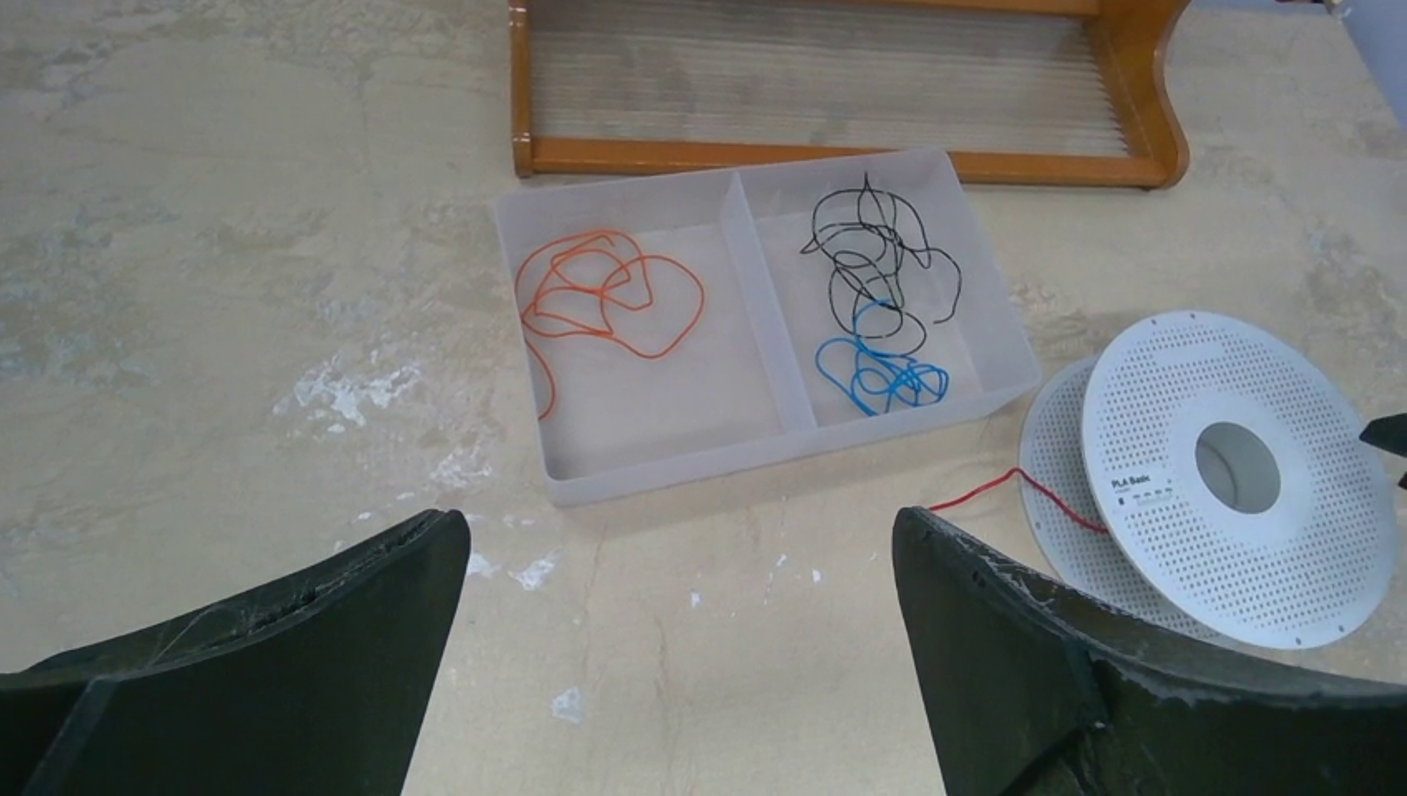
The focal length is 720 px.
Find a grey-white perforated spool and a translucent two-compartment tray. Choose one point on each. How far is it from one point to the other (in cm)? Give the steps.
Grey-white perforated spool: at (1238, 480), depth ≈ 43.0 cm
Translucent two-compartment tray: at (720, 407), depth ≈ 43.3 cm
Gap in the image plane ≈ 31.8 cm
Depth gap = 43.3 − 43.0 = 0.3 cm
Straight-line distance = √(gap in the image plane² + depth gap²) = √(31.8² + 0.3²) = 31.8 cm
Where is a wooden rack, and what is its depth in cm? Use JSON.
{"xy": [1140, 100], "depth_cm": 56.1}
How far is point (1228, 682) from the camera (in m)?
0.060
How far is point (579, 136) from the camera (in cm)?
48.5
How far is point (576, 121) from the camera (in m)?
0.489
